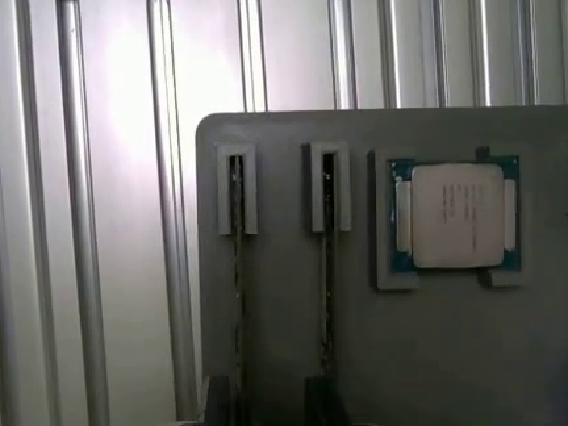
- the surface at (75, 79) depth from viewpoint: 22.0 centimetres
- true distance the surface at (214, 220) to the surface at (75, 79): 8.9 centimetres
- depth at the surface at (36, 3): 21.4 centimetres
- the surface at (339, 229) camera range: 20.3 centimetres
